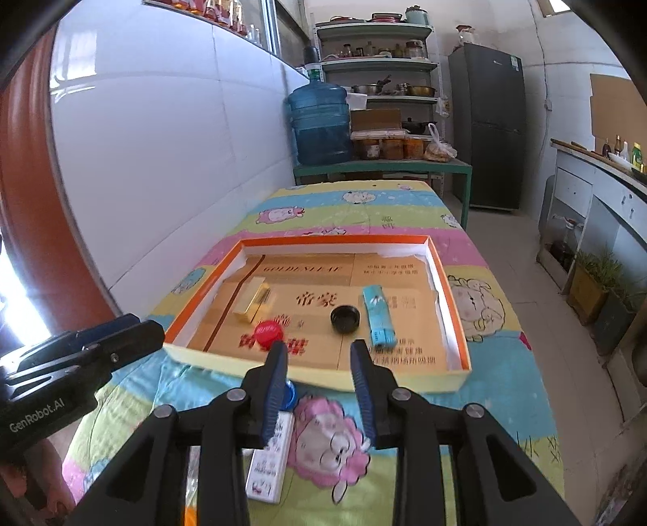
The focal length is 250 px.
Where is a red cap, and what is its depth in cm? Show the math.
Pixel: (268, 332)
Endpoints: (255, 341), (281, 325)
Size in pixels = sqrt((281 - 255)^2 + (341 - 325)^2) = 31 px
Physical size ≈ 3.2 cm
Depth = focal length * physical size / size in pixels = 250 * 3.2 / 31 = 25.8 cm
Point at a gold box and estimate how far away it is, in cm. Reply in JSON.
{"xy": [253, 302], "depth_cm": 28.2}
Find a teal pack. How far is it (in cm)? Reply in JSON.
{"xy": [378, 314], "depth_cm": 24.6}
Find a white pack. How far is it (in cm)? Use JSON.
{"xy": [269, 461], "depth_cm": 14.4}
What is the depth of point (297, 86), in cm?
102.5
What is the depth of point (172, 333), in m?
0.24
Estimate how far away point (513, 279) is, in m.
1.02
